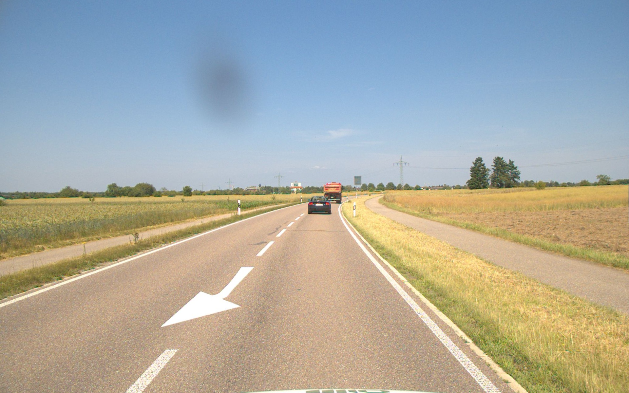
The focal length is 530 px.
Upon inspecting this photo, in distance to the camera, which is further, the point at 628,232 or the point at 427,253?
the point at 628,232

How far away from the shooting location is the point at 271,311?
22.7ft

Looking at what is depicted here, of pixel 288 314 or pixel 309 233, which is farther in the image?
pixel 309 233

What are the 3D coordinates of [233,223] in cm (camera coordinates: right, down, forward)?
(-429, 145, 2635)

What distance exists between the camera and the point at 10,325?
20.0 feet

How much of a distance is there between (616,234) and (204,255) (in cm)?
1835

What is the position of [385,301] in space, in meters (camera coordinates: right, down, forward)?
(0.96, 1.50, 7.67)

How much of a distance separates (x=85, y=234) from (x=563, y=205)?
43.2 m

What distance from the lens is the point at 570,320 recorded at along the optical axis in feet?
22.1

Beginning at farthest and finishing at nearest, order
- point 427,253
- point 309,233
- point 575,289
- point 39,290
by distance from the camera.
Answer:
point 309,233 > point 427,253 > point 575,289 > point 39,290

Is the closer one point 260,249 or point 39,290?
point 39,290

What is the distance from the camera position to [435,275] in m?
9.70

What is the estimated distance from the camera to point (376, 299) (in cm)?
779

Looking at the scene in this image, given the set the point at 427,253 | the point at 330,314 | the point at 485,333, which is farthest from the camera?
the point at 427,253

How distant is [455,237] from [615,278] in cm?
1024

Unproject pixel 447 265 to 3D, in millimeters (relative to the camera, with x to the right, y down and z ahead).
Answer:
(2723, 1460, 11236)

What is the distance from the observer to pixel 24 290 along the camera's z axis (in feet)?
27.2

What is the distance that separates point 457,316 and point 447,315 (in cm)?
14

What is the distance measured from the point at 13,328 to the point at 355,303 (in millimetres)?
4246

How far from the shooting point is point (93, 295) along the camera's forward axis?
7902mm

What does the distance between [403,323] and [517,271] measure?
252 inches

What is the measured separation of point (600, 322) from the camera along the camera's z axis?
6837 mm

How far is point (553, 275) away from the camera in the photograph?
12.0m
